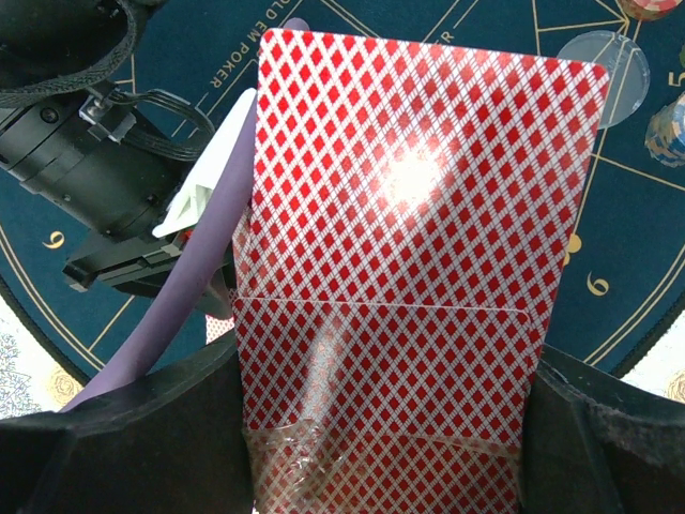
Please compute the straight-line distance between the spot at pixel (553, 229) and the spot at pixel (374, 405). In mm, please.

53

Please compute the straight-line distance between the spot at pixel (204, 488) and the spot at pixel (39, 170). In mm, please.

165

Please compute the straight-line distance between the spot at pixel (485, 94) and the spot at pixel (608, 246). In mm, please.

259

What's the depth of the spot at pixel (204, 488) in this frame in mm?

86

Say the depth of the spot at pixel (626, 407). In mm, please.

67

How far off is the spot at pixel (485, 94) from whoever took this picture in mm?

82

What is the distance between the camera and the spot at pixel (553, 229) in mm?

86

Which is closer to where the photo was taken from, the spot at pixel (39, 170) or the spot at pixel (608, 246)?

spot at pixel (39, 170)

